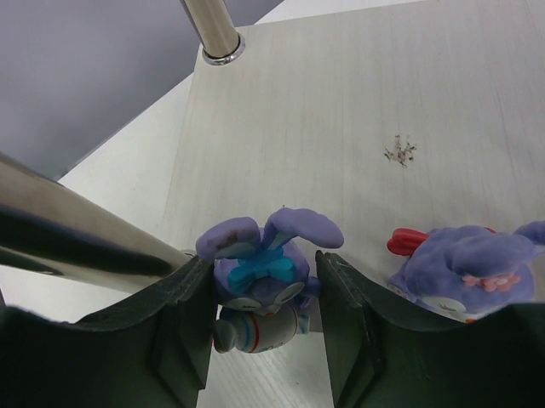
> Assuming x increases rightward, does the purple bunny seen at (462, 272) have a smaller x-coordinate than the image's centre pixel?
No
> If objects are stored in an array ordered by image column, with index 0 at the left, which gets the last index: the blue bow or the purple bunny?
The purple bunny
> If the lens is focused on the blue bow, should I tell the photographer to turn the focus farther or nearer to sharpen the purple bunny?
Nearer
